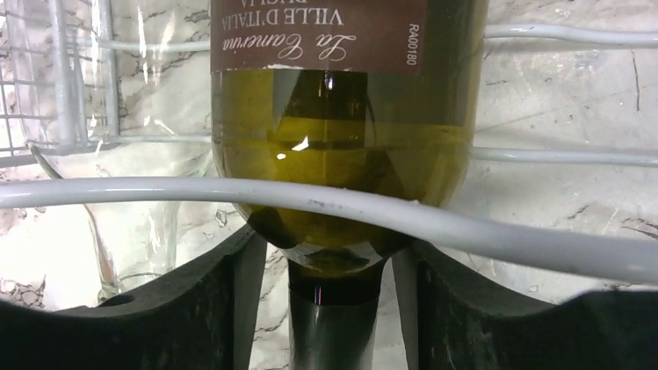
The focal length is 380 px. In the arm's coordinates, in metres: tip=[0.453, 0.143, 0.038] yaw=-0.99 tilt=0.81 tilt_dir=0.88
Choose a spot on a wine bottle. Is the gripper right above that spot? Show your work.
Wine bottle: at (345, 47)
Going straight down, the gripper lands at: (330, 229)
Offset right in the image ≈ 0.025 m
Offset up in the image ≈ 0.054 m
Image right, in the arm's axes = (cos(yaw), sin(yaw)) = (cos(-0.99), sin(-0.99)) = (0.549, -0.836)
Image up, in the arm's axes = (-sin(yaw), cos(yaw)) = (0.836, 0.549)
Move = offset right · image right + offset up · image up = 0.025 · (0.549, -0.836) + 0.054 · (0.836, 0.549) = (0.059, 0.009) m
New position = tip + move = (0.453, 0.143) + (0.059, 0.009) = (0.512, 0.152) m
Length of the move = √(0.059² + 0.009²) = 0.060 m
Lined up (within 0.02 m)? 0.060 ≥ 0.02, so no
